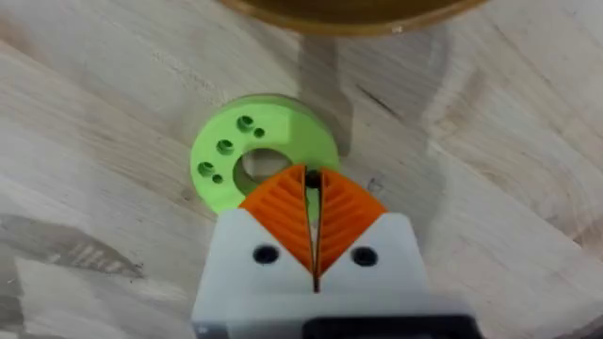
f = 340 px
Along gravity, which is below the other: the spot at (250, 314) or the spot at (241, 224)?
the spot at (241, 224)
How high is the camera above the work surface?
19.2 cm
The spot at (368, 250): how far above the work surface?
11.1 cm
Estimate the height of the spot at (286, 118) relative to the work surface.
1.8 cm
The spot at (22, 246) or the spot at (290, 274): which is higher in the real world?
the spot at (290, 274)
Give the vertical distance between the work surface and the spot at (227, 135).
2.0 cm
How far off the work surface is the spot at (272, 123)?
1.9 cm
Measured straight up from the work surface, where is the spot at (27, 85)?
0.0 cm
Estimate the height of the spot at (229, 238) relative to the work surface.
10.5 cm
